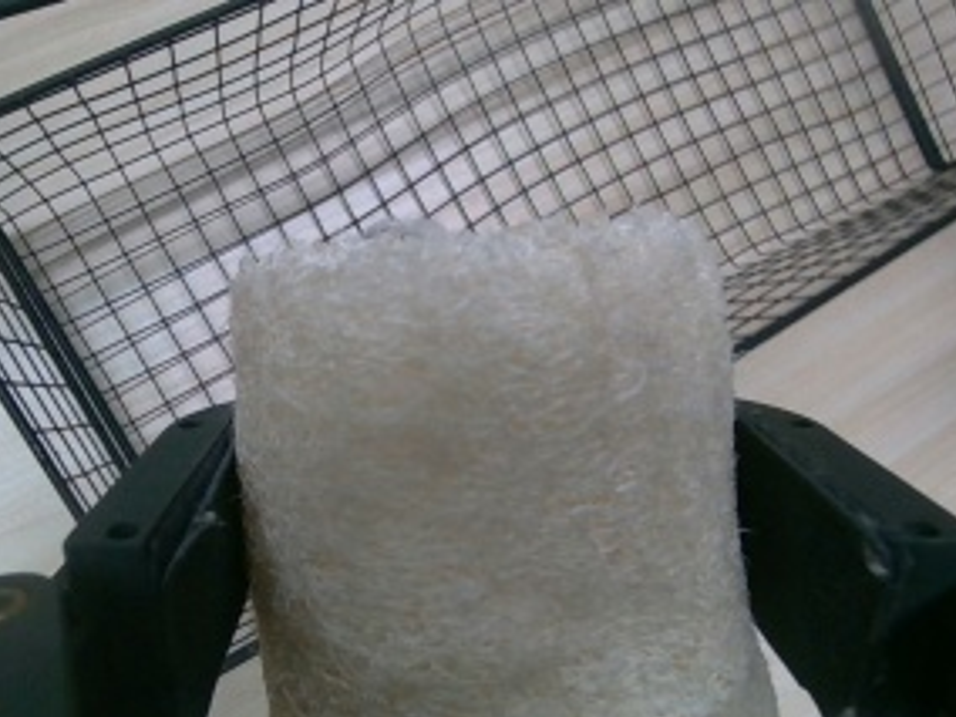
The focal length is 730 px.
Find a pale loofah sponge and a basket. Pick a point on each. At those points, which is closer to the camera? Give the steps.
Pale loofah sponge: pixel (513, 664), depth ≈ 7.3 cm
Basket: pixel (819, 126), depth ≈ 31.0 cm
Compare the depths: 7.3 < 31.0
Closer to the camera: pale loofah sponge
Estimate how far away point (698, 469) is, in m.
0.076
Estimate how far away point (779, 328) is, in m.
0.210
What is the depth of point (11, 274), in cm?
23.6
